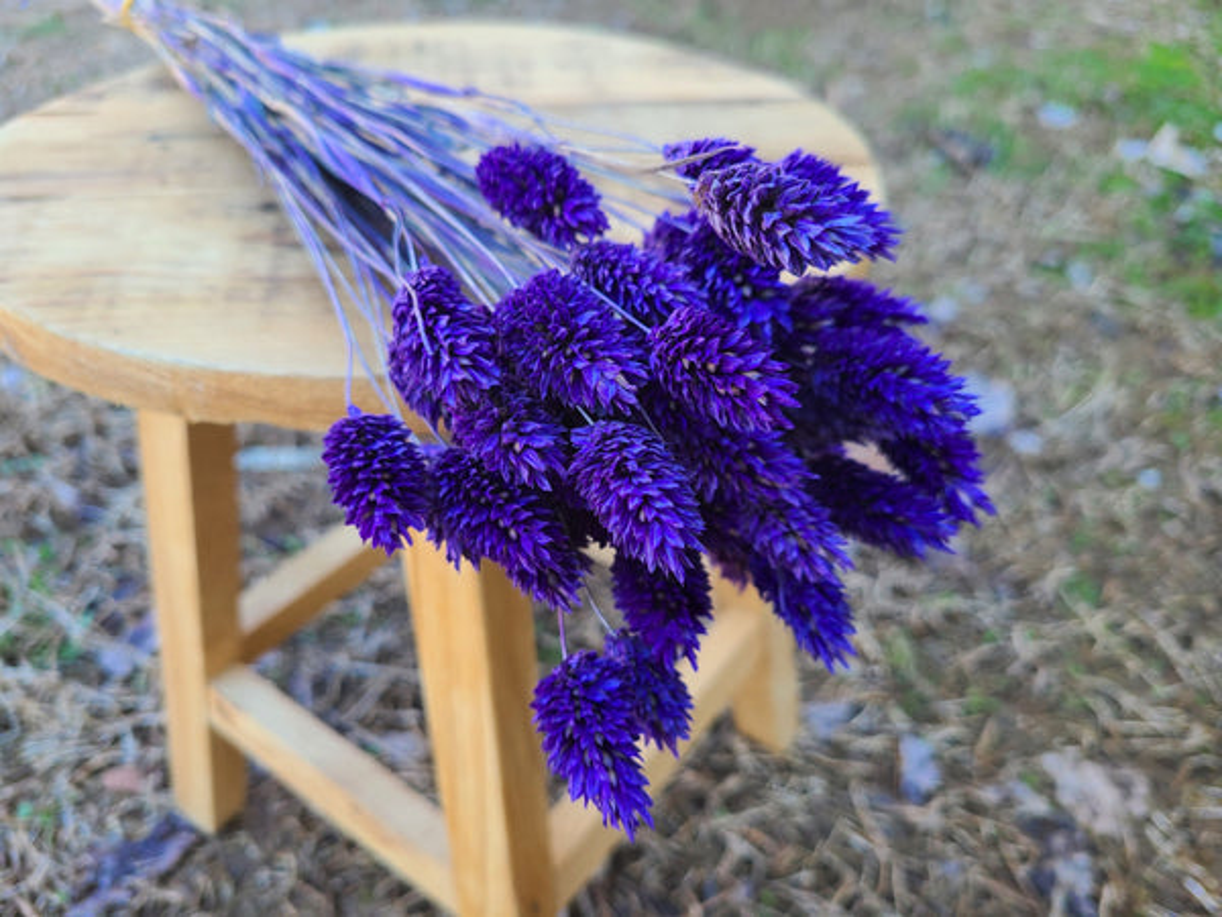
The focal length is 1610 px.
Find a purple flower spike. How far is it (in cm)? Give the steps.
Position in the image: (795, 214)
Opposite edges: (693, 192), (897, 235)
Span in the image = √((897 − 693)² + (235 − 192)²) = 208 px
Physical span ≈ 3.7 cm
Distance from the camera = focal length × physical span ÷ span in the image = 1610 × 3.7 ÷ 208 = 28.6 cm
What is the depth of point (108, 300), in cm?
35.8
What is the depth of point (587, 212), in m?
0.324
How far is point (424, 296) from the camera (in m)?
0.301
